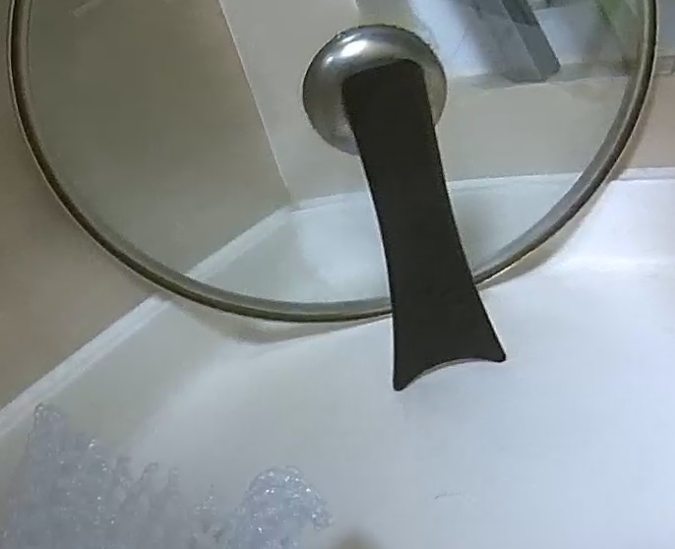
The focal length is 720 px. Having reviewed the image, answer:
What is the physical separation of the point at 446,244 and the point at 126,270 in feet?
0.605

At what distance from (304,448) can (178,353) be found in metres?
0.120

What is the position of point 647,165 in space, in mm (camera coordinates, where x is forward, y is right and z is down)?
(417, 188, -73)

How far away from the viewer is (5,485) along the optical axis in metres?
0.313

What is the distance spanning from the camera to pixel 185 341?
42.8 centimetres

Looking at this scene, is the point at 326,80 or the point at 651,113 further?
the point at 651,113

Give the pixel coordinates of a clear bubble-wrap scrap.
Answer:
(127, 529)

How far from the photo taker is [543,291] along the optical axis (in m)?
0.427

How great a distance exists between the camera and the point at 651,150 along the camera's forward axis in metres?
0.412

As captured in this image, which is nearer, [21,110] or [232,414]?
[21,110]

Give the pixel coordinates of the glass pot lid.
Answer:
[334, 77]

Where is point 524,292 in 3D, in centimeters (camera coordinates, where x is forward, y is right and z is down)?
(43.4, 11.3, 0.8)

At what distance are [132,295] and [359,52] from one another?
7.72 inches

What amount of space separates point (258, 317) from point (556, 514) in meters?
0.227

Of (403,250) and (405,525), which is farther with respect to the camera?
(403,250)

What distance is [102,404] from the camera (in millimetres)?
371

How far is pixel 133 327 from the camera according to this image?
0.400 meters

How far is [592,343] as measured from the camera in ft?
1.180

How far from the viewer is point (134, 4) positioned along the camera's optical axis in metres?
0.432
